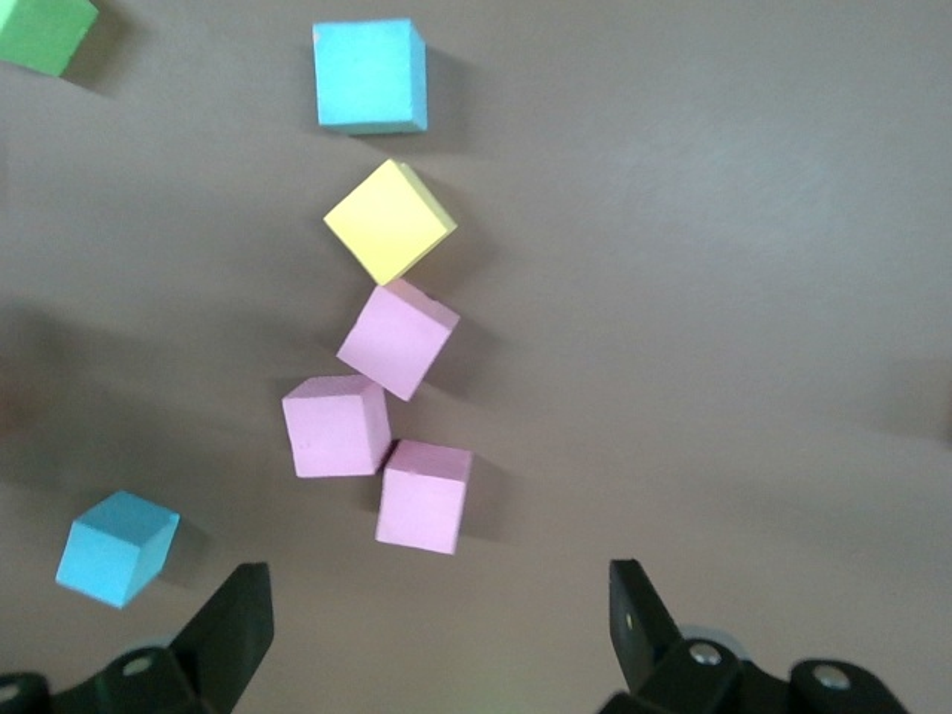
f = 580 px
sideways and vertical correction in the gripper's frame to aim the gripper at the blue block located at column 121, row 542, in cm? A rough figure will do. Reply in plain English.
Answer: In the gripper's own frame, pointing the fingers straight at the blue block located at column 121, row 542 calls for a shift of 28 centimetres left and 12 centimetres down.
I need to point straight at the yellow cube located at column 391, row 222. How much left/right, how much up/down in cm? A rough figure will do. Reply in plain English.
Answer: You point straight at the yellow cube located at column 391, row 222 after moving 4 centimetres left and 12 centimetres up.
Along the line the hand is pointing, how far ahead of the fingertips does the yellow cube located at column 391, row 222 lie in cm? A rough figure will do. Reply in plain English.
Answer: The yellow cube located at column 391, row 222 lies ahead of the gripper tips, along the gripper axis, by 23 centimetres.
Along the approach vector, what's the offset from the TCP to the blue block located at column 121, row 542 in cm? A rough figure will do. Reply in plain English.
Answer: Projected onto the approach axis, the distance from the fingertips to the blue block located at column 121, row 542 comes to 29 centimetres.
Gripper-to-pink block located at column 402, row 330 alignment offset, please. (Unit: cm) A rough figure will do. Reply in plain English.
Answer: Lining up the fingers on the pink block located at column 402, row 330 means moving them 4 centimetres left and 5 centimetres up.
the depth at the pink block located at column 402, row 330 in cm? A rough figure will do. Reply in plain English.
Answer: From the viewpoint of this photo, the pink block located at column 402, row 330 is 40 centimetres away.
